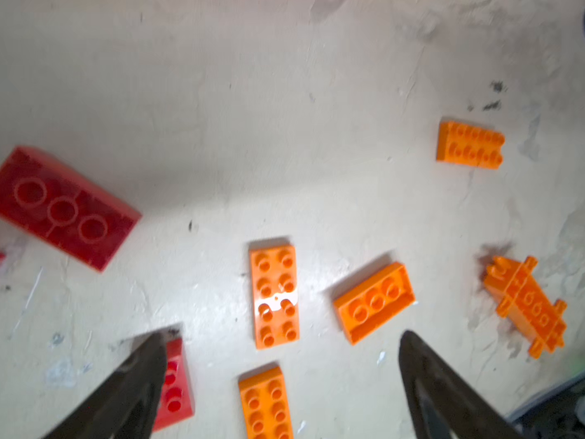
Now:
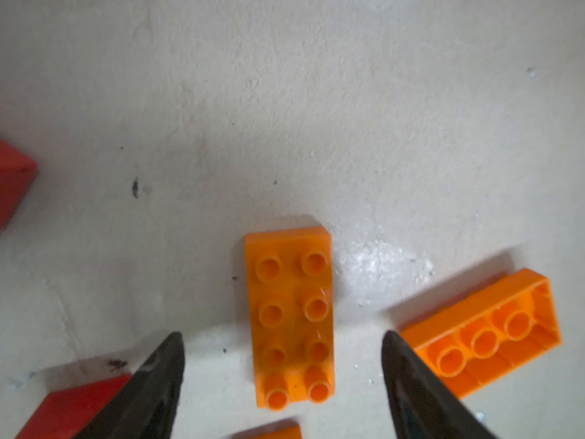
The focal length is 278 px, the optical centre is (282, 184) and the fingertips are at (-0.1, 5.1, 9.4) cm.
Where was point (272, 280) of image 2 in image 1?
[266, 273]
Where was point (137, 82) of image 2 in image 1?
[194, 171]
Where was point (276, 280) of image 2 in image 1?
[268, 272]
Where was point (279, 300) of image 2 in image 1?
[269, 283]
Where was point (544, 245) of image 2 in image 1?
[406, 249]
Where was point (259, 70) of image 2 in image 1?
[256, 163]
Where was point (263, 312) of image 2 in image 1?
[261, 290]
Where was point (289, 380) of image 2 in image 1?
[275, 331]
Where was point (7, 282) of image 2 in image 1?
[114, 283]
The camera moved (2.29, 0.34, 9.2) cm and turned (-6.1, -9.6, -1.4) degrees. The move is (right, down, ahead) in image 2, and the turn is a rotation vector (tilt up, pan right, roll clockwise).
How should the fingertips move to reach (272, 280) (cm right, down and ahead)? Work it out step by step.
Match in image 1: (266, 273)
Lens distortion: small, but non-square pixels can throw off triangulation
Depth ~ 9.8 cm
Right of the camera ~ -0.3 cm
Down from the camera ~ 3.2 cm
From the fingertips = (right, down, depth) - fingertips = (-0.3, 3.2, 9.8) - (-0.1, 5.1, 9.4) = (-0.2, -1.9, 0.4) cm
Between the fingers? maybe
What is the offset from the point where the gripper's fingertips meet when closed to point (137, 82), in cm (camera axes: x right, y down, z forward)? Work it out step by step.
Match in image 1: (194, 171)
Lens distortion: small
With the camera's turn undone = (194, 171) rotated by (6.1, 9.6, 1.4) degrees = (243, 141)
Shift in x = 243 - 137 = 106 px
Pixels from centre = 243 - 282 = -39 px
Depth = (focal length * move right - pixels from centre * move ahead) / shift = (278 * 2.29 - (-39) * 9.2) / 106 = (636.62 - (-358.8)) / 106 = 995.42 / 106 = 9.4 cm
Right of the camera ~ -4.9 cm
Down from the camera ~ -3.2 cm
From the fingertips = (right, down, depth) - fingertips = (-4.9, -3.2, 9.4) - (-0.1, 5.1, 9.4) = (-4.8, -8.3, 0.0) cm
Between the fingers? no
